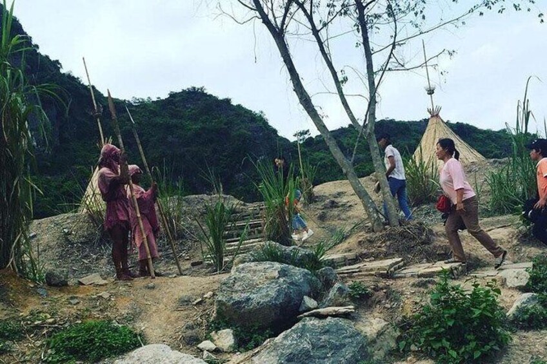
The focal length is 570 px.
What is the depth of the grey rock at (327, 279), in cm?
498.0
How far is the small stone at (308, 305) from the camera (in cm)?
449.2
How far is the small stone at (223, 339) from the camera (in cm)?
430.5
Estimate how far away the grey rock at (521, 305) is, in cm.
420.5
